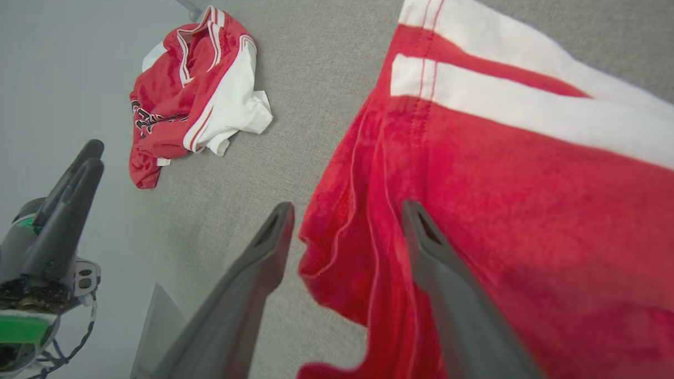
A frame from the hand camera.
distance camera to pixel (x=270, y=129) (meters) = 0.261
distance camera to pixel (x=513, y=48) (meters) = 0.166
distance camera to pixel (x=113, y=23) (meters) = 0.646
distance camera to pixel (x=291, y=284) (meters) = 0.210
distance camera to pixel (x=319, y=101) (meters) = 0.236
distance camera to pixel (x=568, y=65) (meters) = 0.144
